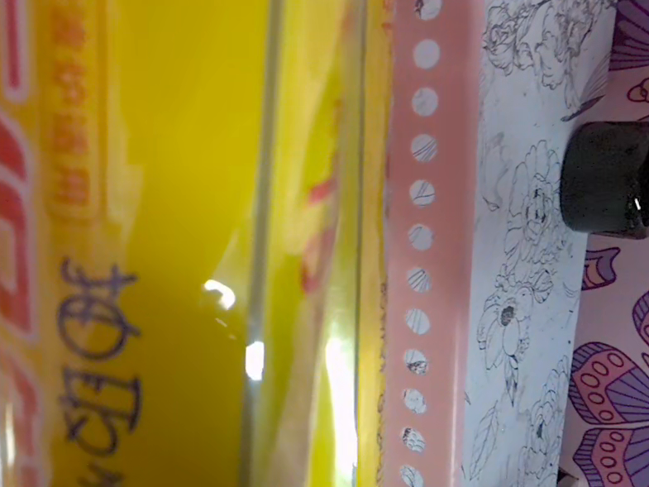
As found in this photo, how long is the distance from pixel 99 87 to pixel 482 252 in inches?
15.95

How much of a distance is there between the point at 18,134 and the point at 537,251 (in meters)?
0.508

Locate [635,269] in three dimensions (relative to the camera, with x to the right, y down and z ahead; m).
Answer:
(0.277, 0.019, 0.650)

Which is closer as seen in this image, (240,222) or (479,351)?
(240,222)

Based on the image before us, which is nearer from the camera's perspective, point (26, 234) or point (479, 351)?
point (26, 234)

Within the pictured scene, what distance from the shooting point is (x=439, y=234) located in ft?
0.702

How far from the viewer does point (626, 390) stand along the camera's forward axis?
26.10 inches

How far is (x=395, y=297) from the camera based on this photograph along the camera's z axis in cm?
22.7

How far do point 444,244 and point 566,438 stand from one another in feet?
1.819

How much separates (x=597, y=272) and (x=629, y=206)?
0.155m

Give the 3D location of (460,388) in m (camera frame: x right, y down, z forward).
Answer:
(0.043, 0.047, 0.225)

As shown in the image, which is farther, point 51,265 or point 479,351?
point 479,351

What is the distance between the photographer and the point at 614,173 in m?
0.520

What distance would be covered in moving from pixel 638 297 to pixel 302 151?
658mm

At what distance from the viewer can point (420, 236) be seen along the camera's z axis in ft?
0.713

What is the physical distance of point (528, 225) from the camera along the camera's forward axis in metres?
0.495

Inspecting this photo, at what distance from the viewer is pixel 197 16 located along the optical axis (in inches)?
1.90

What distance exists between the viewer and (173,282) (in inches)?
2.11

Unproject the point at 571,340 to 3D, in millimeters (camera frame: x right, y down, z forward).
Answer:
(213, 81, 620)

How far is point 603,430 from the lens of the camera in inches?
26.69
